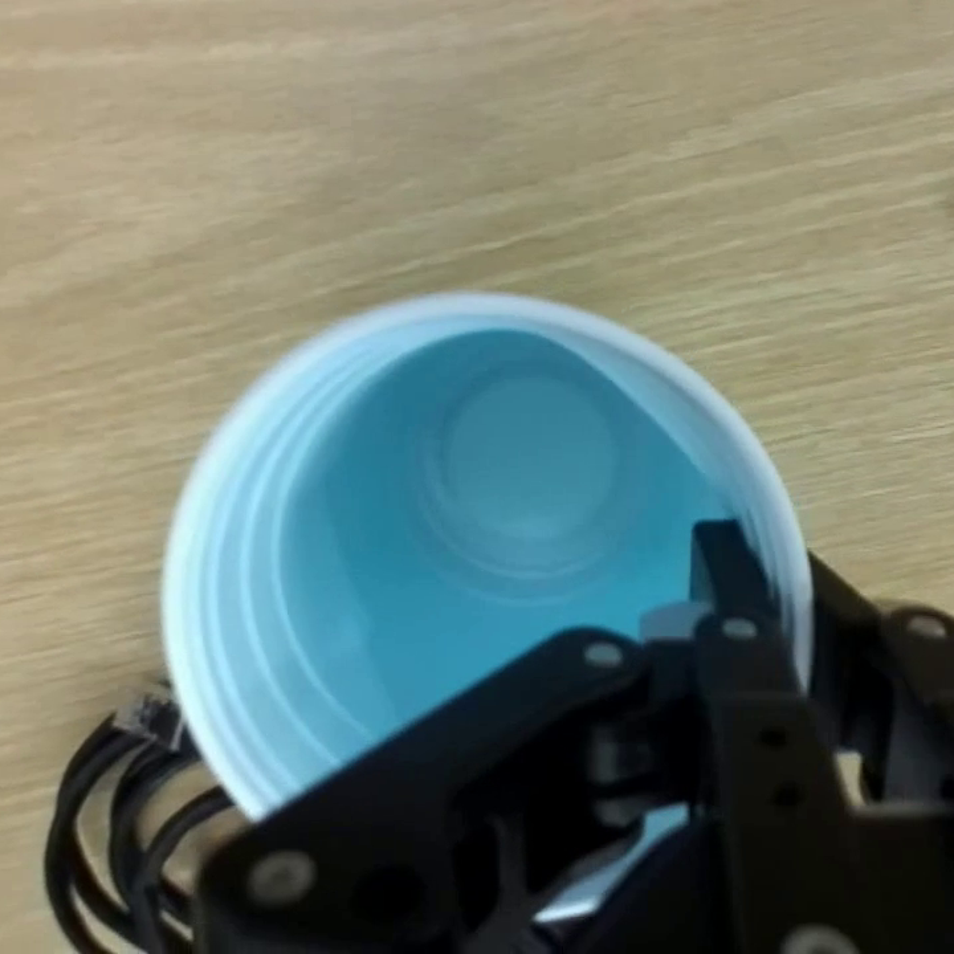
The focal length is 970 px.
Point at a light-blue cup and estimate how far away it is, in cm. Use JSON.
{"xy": [460, 478], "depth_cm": 23.8}
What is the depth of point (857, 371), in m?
0.259
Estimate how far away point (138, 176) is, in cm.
23.4
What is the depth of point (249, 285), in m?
0.243
